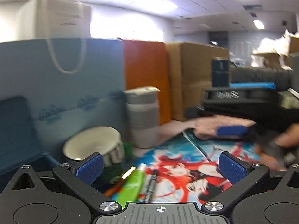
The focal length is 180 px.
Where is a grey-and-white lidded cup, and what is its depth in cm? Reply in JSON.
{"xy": [143, 116], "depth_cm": 42.2}
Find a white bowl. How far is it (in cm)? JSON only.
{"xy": [94, 144], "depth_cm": 32.5}
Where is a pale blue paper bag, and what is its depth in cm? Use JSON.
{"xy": [49, 79], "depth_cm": 26.9}
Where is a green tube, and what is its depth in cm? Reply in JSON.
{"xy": [132, 187], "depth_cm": 27.7}
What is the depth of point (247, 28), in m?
5.171
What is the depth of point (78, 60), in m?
0.320
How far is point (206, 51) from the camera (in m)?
0.676
